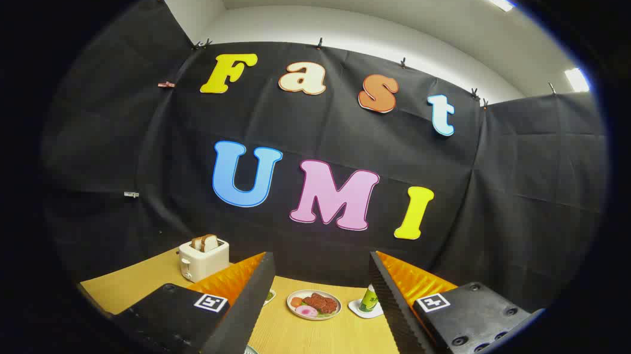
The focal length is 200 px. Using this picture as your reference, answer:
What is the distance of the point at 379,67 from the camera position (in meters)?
0.845

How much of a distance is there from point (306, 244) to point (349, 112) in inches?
28.44

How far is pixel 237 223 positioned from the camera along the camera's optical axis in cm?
86.3

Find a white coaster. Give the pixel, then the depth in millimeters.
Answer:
[373, 314], 525 millimeters

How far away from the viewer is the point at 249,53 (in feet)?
2.842

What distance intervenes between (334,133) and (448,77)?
0.896 metres

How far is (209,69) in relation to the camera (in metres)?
0.871

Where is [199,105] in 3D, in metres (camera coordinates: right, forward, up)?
(-0.638, 0.869, 0.446)

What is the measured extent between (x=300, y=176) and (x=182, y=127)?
2.432 feet

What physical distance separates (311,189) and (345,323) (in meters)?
0.642

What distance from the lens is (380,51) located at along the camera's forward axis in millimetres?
886

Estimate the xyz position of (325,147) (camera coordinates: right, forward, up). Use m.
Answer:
(0.045, 0.851, 0.151)

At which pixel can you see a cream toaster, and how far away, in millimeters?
(204,258), 574 millimeters

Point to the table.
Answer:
(297, 337)

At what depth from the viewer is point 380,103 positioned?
0.843m

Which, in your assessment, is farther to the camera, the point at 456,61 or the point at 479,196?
the point at 456,61

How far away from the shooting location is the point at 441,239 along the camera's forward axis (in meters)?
0.837

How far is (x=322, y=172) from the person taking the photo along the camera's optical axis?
85.2 centimetres
